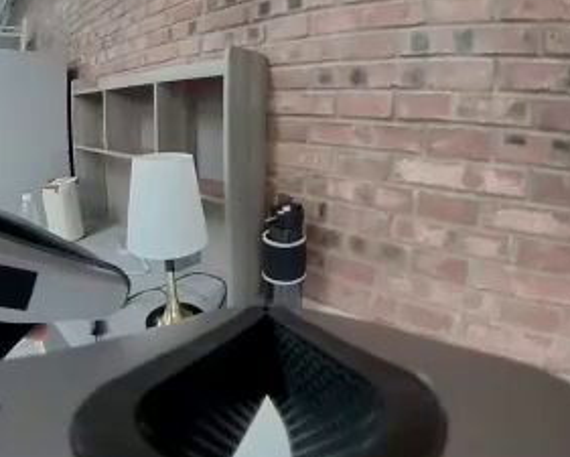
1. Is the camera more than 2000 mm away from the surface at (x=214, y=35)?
nope
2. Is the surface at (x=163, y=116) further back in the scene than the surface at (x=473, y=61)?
yep
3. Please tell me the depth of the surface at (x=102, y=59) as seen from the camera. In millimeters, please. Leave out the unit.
1058
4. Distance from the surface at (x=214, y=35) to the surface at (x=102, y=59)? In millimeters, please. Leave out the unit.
735
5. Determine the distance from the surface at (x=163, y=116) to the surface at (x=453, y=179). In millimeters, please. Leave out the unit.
657
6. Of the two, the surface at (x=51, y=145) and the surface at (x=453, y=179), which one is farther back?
surface at (x=51, y=145)
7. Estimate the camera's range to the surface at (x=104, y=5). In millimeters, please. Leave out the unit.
969
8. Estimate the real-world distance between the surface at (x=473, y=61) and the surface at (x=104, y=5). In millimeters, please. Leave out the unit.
1398
